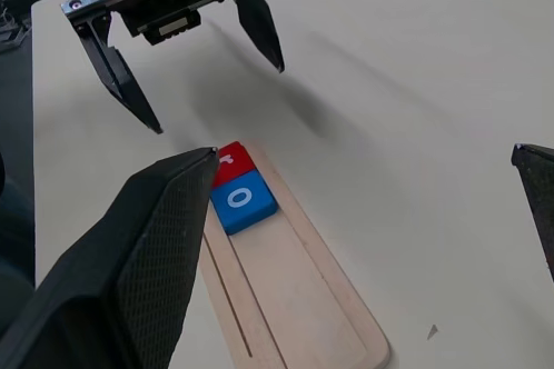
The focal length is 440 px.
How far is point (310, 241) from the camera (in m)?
0.231
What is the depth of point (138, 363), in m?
0.061
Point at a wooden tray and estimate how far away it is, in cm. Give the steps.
Position in the image: (299, 328)
Edge pixels: (218, 319), (327, 248)
Apparent size = √((327 − 218)² + (319 − 248)²) = 130 px
Physical size ≈ 6.3 cm
Distance = focal length × physical size / apparent size = 440 × 6.3 / 130 = 21.3 cm
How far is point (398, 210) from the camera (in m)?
0.237
